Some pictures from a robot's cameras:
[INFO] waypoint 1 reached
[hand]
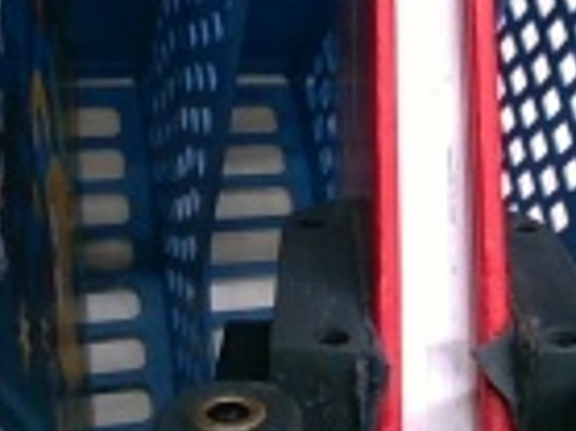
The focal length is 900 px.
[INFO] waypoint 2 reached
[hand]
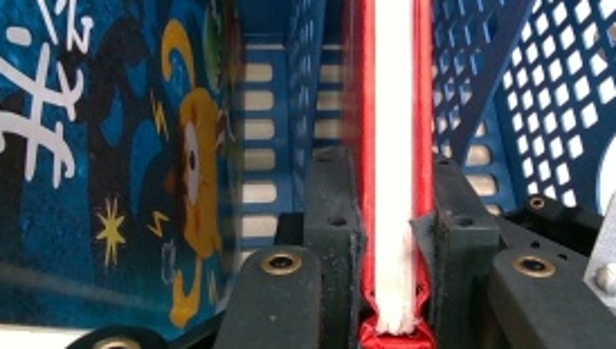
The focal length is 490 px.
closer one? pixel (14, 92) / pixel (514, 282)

pixel (514, 282)

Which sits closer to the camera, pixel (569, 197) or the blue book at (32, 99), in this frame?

blue book at (32, 99)

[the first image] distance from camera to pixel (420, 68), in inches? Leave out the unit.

3.7

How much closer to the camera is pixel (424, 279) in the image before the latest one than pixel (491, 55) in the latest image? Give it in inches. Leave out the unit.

5.1

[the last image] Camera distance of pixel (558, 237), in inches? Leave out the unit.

7.0

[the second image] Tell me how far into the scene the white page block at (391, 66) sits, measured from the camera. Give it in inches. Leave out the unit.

3.6

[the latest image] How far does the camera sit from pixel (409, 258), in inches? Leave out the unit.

3.4

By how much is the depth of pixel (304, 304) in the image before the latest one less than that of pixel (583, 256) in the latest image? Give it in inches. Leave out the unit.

3.3

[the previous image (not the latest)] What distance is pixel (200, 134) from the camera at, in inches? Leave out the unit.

12.8

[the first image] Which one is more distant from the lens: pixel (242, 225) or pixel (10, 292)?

pixel (242, 225)

